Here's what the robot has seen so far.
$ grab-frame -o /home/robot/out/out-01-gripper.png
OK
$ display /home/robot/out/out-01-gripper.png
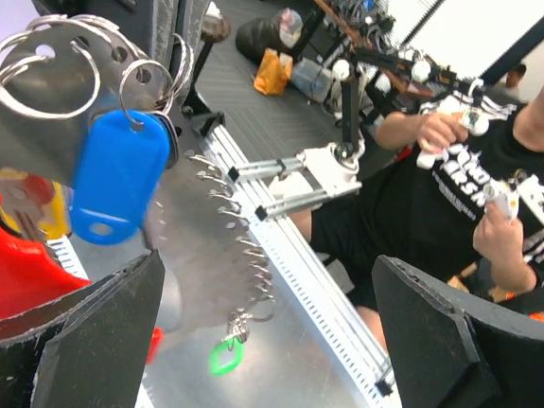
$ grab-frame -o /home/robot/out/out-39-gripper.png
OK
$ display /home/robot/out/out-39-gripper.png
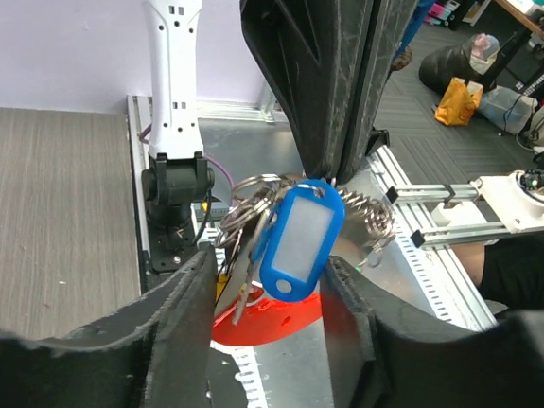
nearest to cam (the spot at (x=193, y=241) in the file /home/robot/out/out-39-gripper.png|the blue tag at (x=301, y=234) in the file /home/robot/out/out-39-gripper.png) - The blue tag at (x=301, y=234) in the file /home/robot/out/out-39-gripper.png
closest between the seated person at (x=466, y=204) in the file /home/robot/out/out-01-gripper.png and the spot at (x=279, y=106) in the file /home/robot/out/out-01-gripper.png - The seated person at (x=466, y=204) in the file /home/robot/out/out-01-gripper.png
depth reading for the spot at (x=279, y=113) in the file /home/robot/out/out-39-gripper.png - 3 feet
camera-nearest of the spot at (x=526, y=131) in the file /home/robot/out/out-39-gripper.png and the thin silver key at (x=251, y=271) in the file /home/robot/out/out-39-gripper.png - The thin silver key at (x=251, y=271) in the file /home/robot/out/out-39-gripper.png
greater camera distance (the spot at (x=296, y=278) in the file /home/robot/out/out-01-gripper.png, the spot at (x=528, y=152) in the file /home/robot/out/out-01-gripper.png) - The spot at (x=528, y=152) in the file /home/robot/out/out-01-gripper.png
